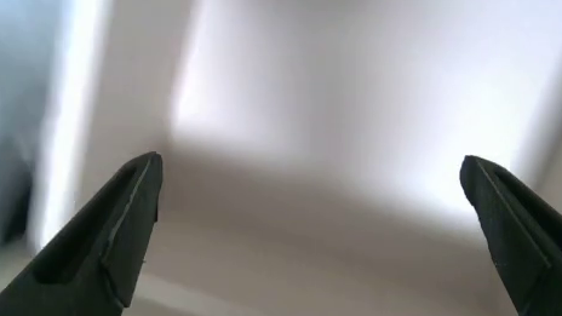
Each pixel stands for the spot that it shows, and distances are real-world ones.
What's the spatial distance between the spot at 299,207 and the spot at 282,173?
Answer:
Close to 3.7 cm.
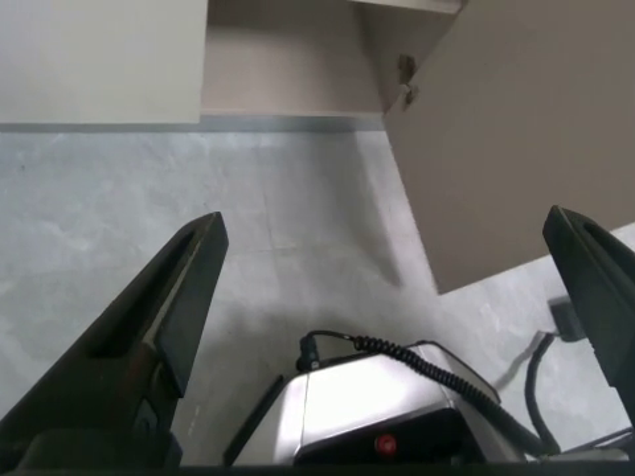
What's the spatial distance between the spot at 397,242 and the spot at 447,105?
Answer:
Close to 34.3 cm.
